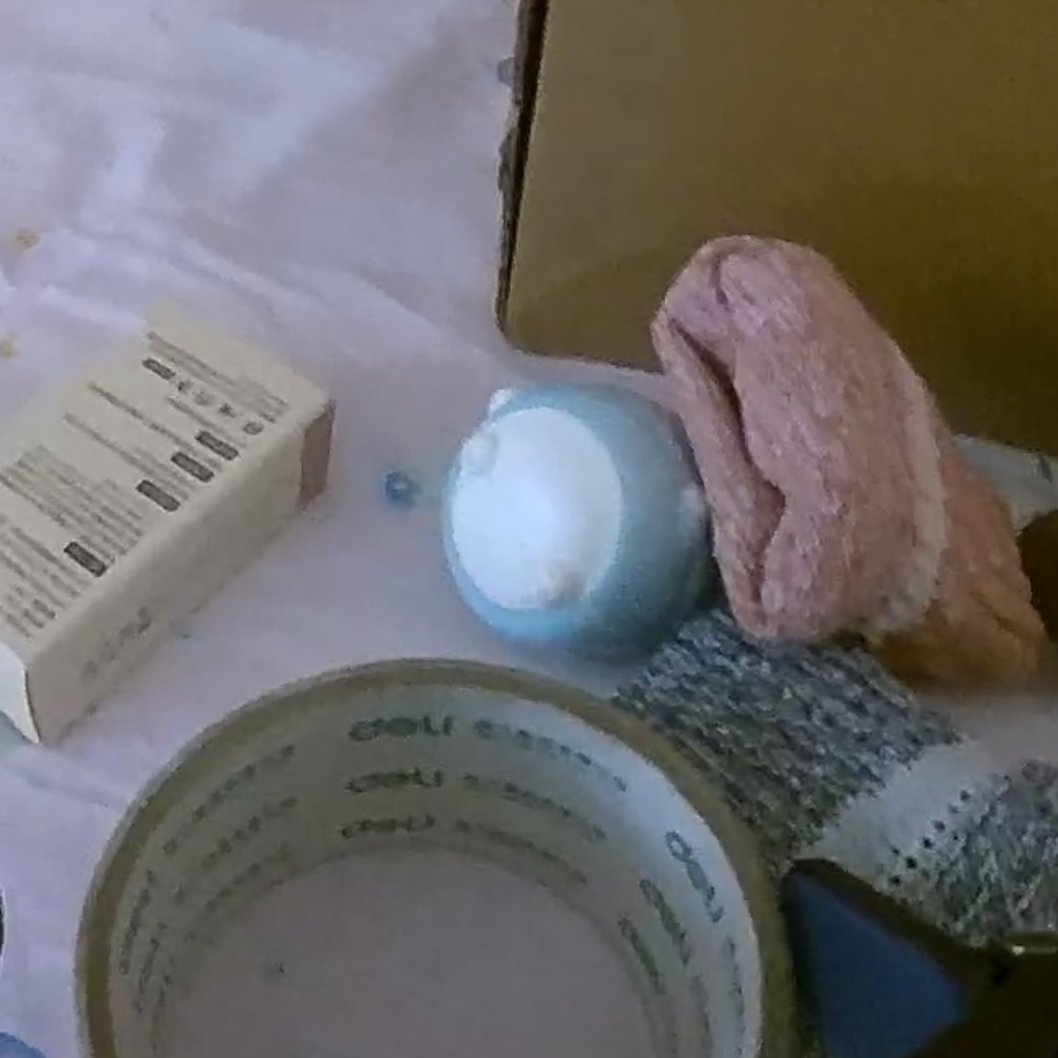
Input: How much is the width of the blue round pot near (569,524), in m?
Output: 0.043
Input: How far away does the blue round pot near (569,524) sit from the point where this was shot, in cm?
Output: 18.4
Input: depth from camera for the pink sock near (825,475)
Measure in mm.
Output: 167
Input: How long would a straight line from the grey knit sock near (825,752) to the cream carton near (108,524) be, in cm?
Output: 11.7
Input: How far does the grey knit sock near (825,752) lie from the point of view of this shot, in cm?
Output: 16.0
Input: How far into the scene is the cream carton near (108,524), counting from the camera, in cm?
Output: 19.5
